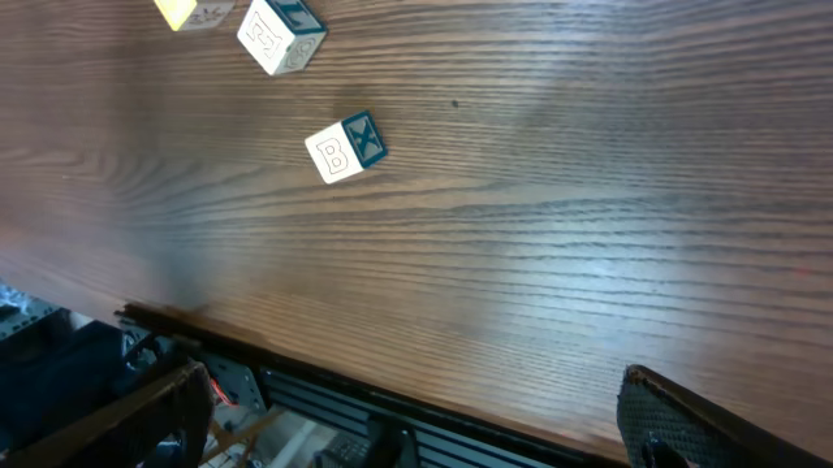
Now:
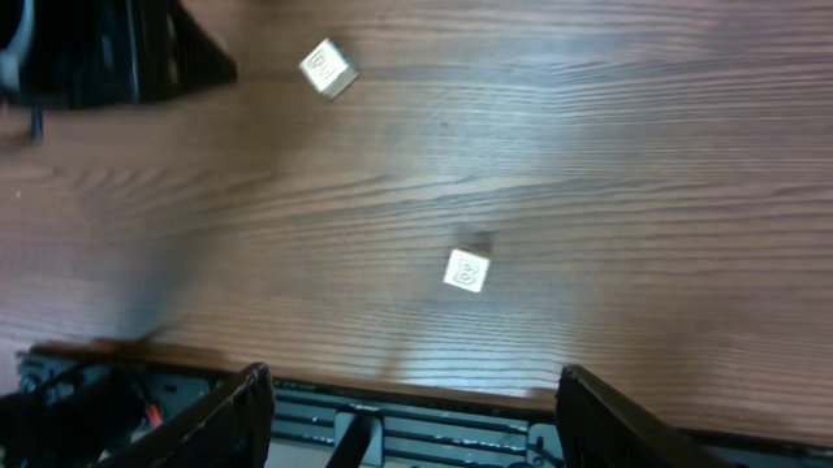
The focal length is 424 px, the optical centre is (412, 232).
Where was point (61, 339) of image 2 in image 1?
[142, 302]
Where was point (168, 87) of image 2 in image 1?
moved
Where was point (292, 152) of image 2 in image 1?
[274, 142]
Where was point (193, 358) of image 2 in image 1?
[241, 335]
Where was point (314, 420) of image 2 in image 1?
[347, 415]
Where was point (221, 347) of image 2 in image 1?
[261, 331]
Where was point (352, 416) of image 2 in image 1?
[381, 426]
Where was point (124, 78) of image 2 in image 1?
moved
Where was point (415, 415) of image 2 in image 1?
[447, 436]
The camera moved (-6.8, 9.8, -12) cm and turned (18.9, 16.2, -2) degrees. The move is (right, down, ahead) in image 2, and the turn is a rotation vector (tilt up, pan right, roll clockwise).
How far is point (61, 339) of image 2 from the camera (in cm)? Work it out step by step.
Same point in image 1: (142, 302)
Lens distortion: small
Without the rotation = (142, 302) rotated by (-18.9, -16.2, 2) degrees = (-140, 493)
Parallax in x = -140 - 61 = -201 px
Pixels from centre = -140 - 412 = -552 px
Depth = (focal length × move right - pixels from centre × move ahead) / parallax = (424 × (-6.8) - (-552) × (-12)) / (-201) = (-2883.2 - 6624) / (-201) = -9507.2 / (-201) = 47.3 cm
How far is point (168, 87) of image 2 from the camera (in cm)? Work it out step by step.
Same point in image 1: it moved, so can't triangulate
Depth by eye ≈ 20.2 cm
